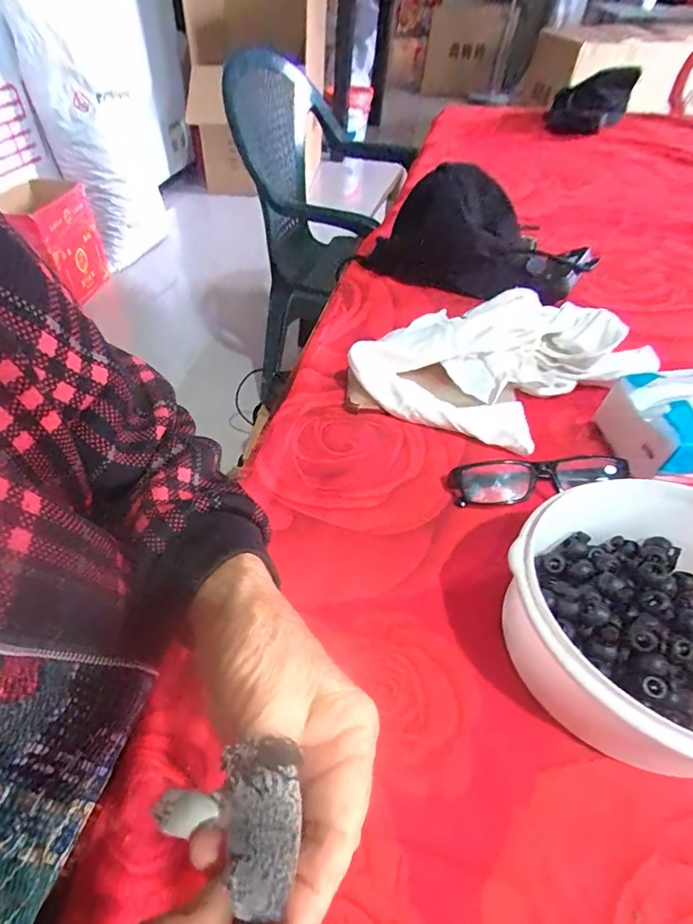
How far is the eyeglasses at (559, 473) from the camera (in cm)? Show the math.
Endpoints: (444, 486), (629, 470)
True span ≈ 15.2 cm
Span in the image = √((629 − 444)² + (486 − 470)²) = 186 px
Focal length ≈ 450 px
Distance from the camera = focal length × true span ÷ span in the image = 450 × 15.2 ÷ 186 = 36.8 cm
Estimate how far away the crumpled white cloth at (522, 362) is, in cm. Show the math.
Endpoints: (348, 354), (659, 365)
True span ≈ 30.9 cm
Span in the image = √((659 − 348)² + (365 − 354)²) = 311 px
Distance from the camera = focal length × true span ÷ span in the image = 450 × 30.9 ÷ 311 = 44.7 cm
